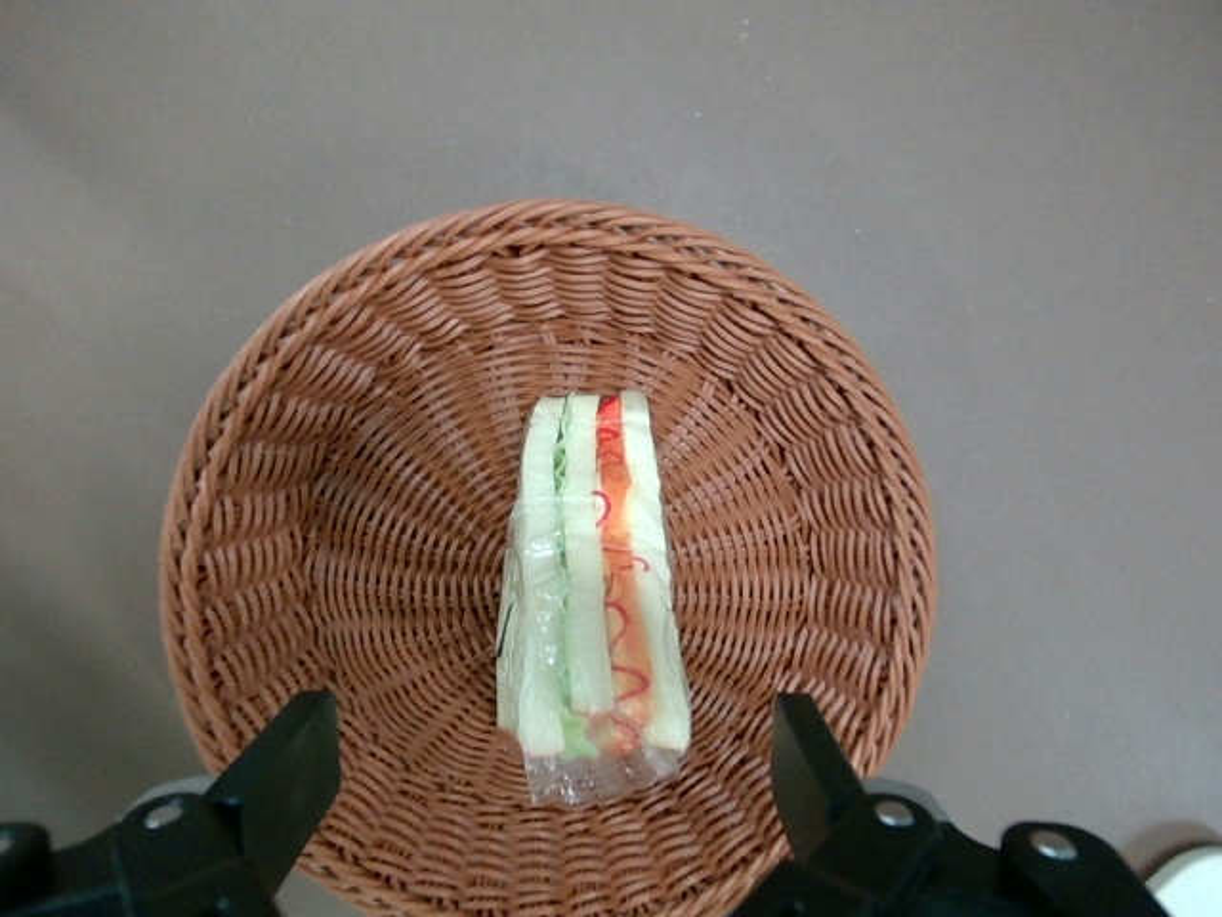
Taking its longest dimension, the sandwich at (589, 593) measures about fifteen centimetres.
